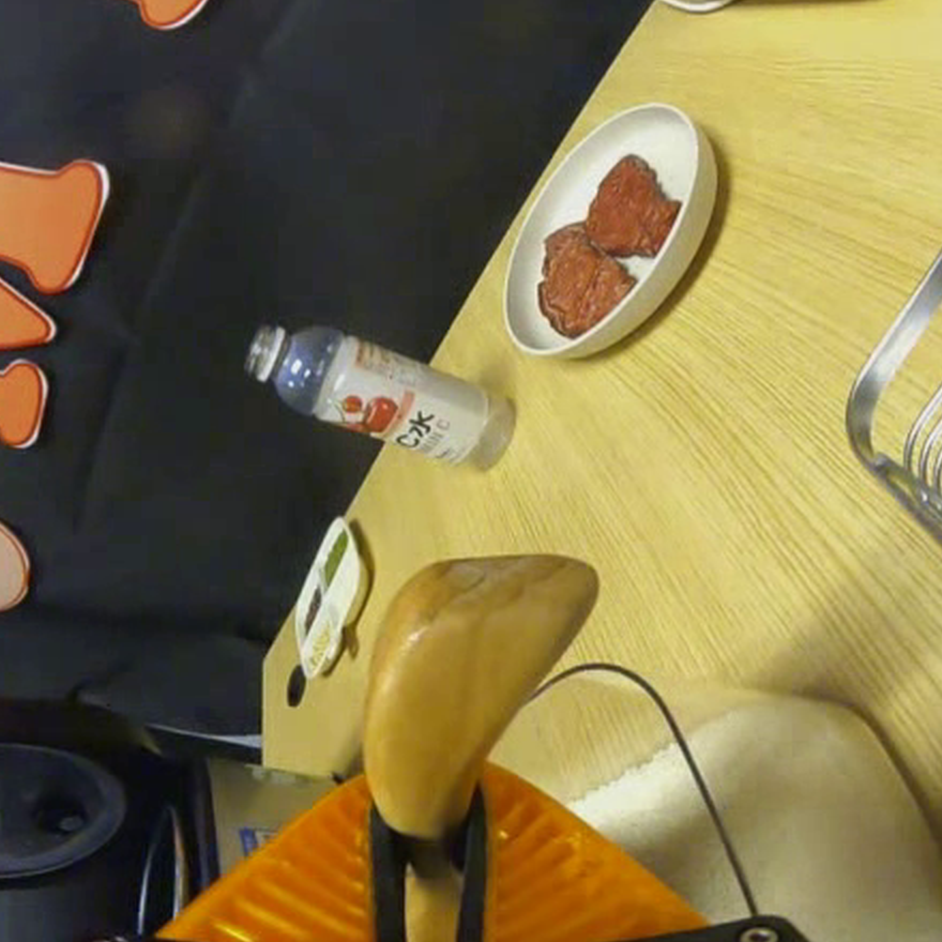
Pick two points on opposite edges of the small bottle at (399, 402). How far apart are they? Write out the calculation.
True size ≈ 19.9 cm
Opposite edges: (250, 344), (506, 444)
Size in pixels = sqrt((506 - 250)^2 + (444 - 344)^2) = 275 px
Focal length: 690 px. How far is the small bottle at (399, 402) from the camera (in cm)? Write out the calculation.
Depth = focal length * true size / size in pixels = 690 * 19.9 / 275 = 49.9 cm
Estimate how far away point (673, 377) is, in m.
0.358
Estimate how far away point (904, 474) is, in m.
0.204
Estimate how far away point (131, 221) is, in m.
0.605
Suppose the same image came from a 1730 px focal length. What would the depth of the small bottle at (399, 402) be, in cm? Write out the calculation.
Depth = focal length * true size / size in pixels = 1730 * 19.9 / 275 = 125.2 cm
